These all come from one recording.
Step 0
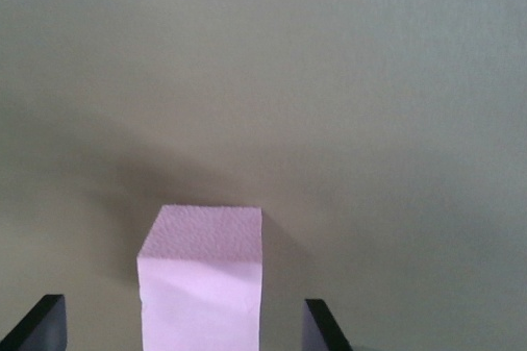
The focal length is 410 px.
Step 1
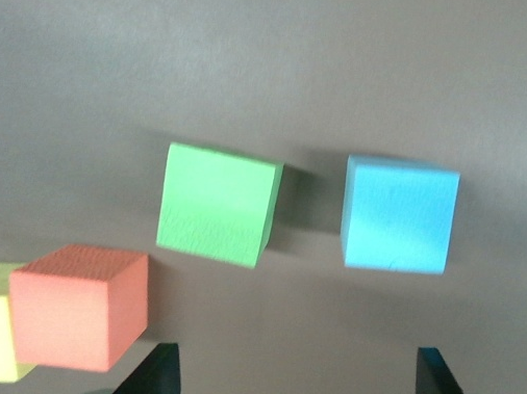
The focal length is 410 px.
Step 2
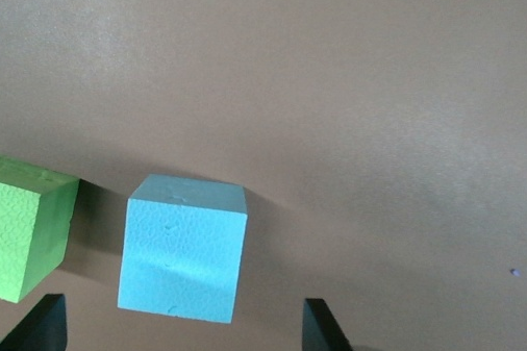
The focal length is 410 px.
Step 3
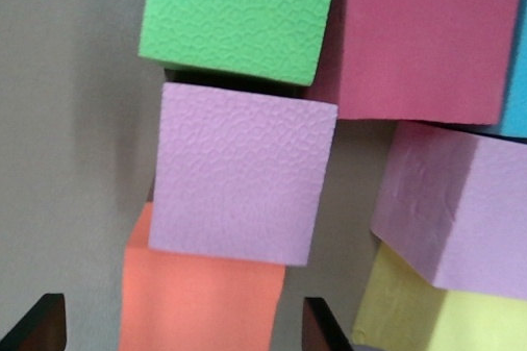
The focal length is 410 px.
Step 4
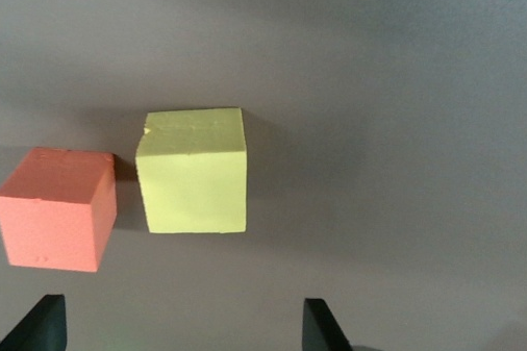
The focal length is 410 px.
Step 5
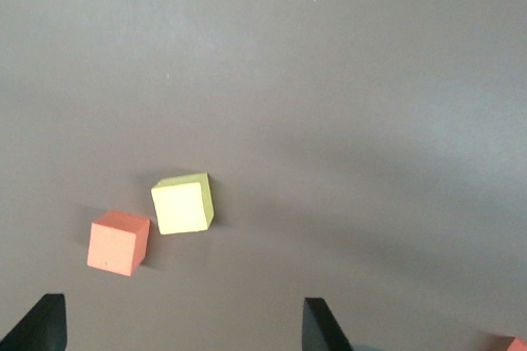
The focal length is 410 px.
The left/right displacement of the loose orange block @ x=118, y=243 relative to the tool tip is 10.8cm left.
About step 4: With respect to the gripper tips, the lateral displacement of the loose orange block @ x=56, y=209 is 8.4cm left.
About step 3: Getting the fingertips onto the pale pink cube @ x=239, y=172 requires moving 2.0cm right, 6.2cm up and 1.9cm back.
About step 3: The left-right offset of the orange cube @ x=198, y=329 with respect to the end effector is 0.6cm right.
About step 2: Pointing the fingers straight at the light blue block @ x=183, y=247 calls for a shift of 0.3cm left and 1.9cm up.
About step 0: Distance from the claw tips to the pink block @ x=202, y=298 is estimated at 2.5cm.
